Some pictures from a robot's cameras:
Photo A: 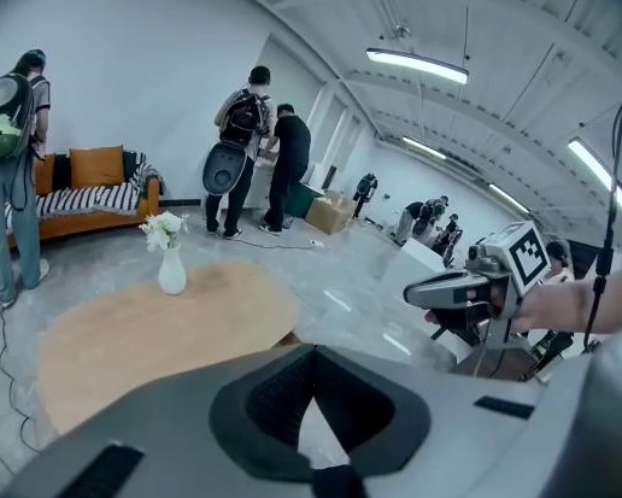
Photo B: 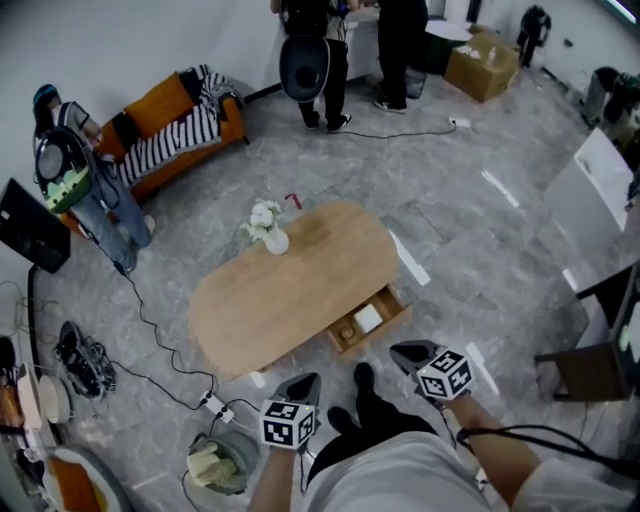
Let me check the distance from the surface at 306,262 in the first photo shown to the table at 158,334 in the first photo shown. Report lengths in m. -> 1.69 m.
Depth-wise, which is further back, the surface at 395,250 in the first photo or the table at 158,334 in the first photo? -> The surface at 395,250 in the first photo.
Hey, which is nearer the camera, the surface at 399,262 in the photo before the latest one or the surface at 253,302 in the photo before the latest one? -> The surface at 253,302 in the photo before the latest one.
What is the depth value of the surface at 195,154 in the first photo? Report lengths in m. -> 1.87 m.
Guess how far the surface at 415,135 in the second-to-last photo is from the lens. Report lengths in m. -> 3.64 m.
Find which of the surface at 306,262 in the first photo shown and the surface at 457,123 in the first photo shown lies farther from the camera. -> The surface at 457,123 in the first photo shown.
